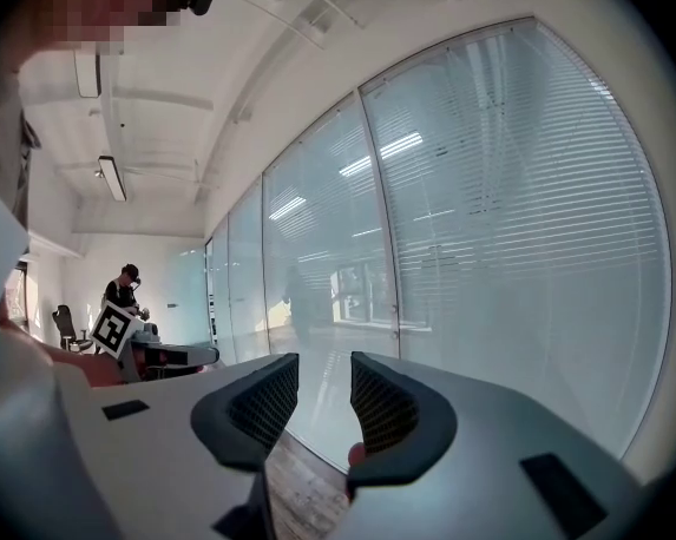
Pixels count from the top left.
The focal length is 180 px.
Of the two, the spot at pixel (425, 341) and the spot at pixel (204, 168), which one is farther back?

spot at pixel (204, 168)

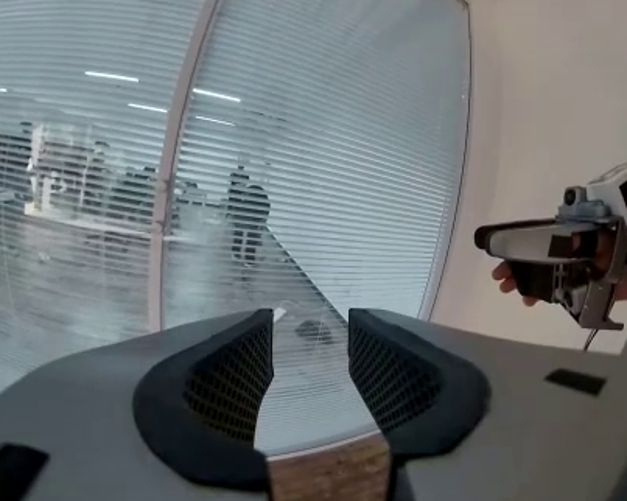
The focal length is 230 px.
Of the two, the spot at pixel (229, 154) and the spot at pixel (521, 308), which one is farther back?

spot at pixel (521, 308)

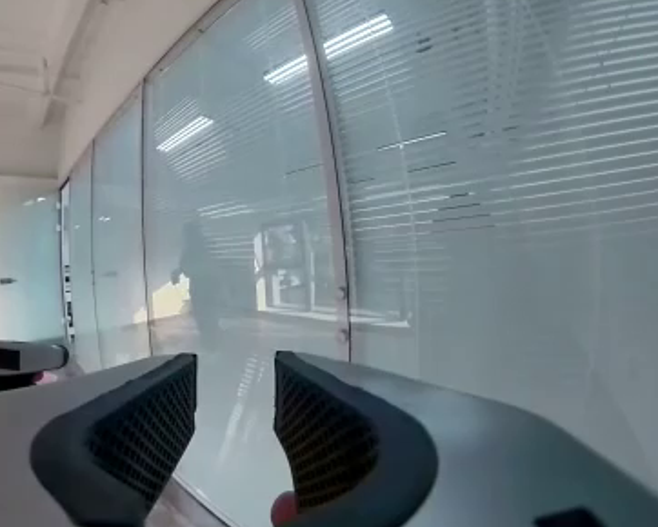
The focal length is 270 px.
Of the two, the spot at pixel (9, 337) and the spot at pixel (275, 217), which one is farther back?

spot at pixel (9, 337)

